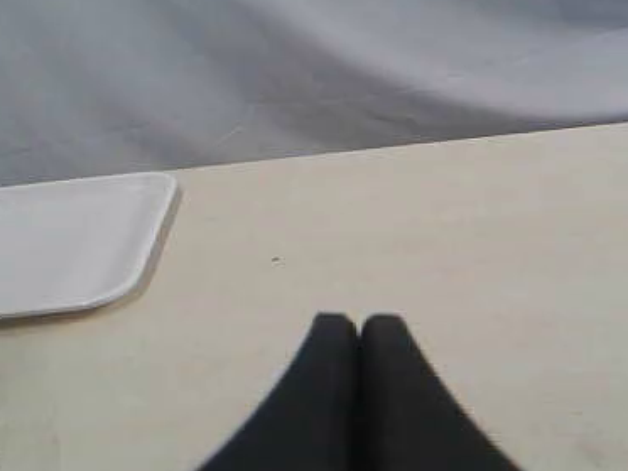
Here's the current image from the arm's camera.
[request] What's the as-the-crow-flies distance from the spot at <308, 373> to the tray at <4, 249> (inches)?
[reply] ~23.5 inches.
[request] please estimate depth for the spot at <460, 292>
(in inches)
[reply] ~20.4 inches.
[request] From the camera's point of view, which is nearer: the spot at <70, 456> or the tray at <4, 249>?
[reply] The spot at <70, 456>.
